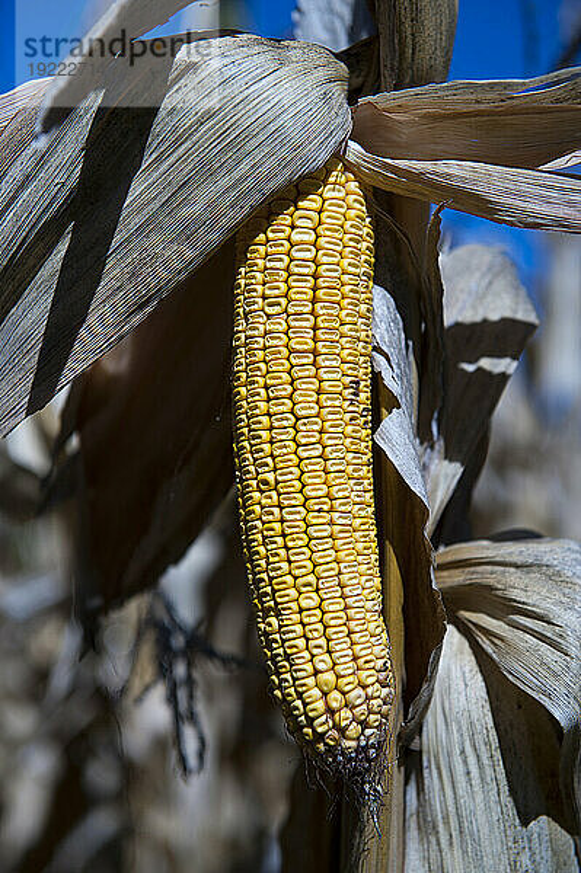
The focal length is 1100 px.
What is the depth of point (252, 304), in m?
0.316
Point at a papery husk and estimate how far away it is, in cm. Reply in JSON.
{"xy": [408, 509], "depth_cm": 34.3}
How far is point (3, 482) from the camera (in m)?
0.407
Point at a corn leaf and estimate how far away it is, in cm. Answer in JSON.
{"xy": [163, 429], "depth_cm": 38.2}
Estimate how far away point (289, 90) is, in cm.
31.1
